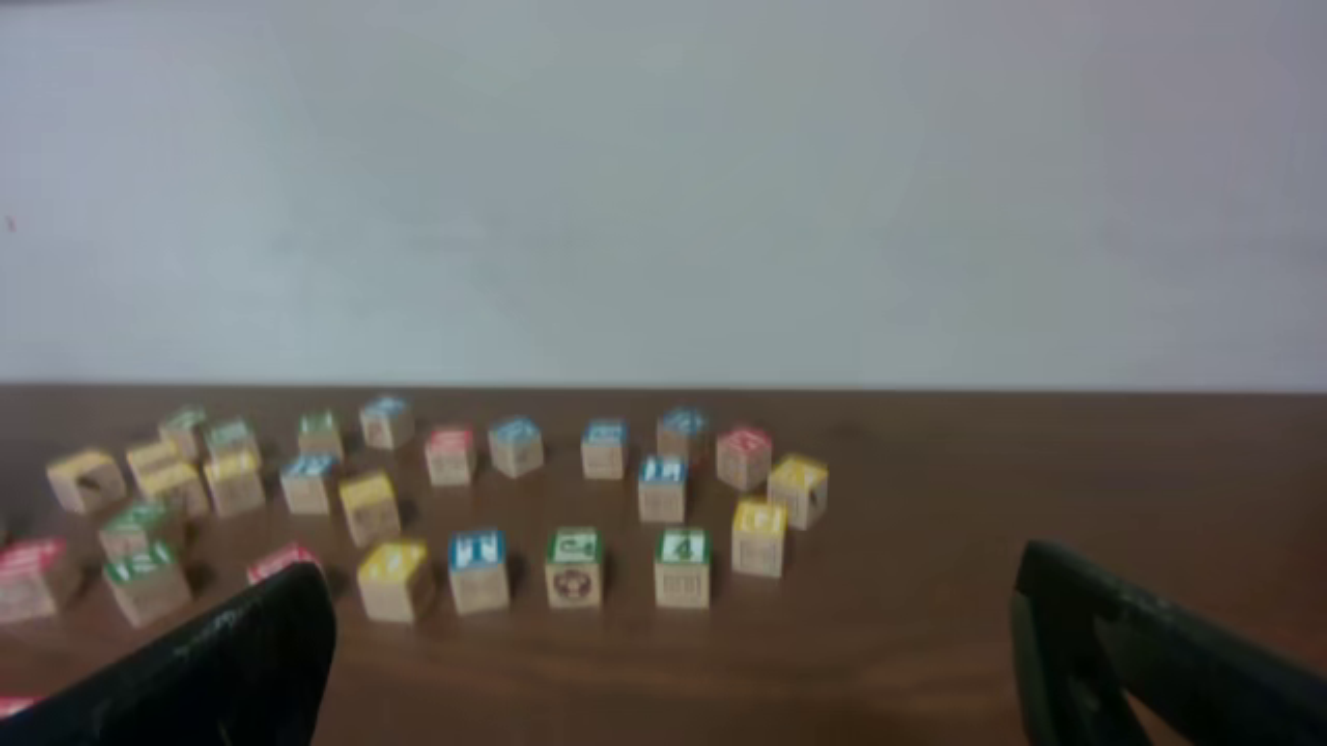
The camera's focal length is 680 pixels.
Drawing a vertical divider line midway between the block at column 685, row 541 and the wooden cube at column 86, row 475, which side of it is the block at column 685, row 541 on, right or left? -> right
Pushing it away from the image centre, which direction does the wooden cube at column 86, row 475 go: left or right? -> left
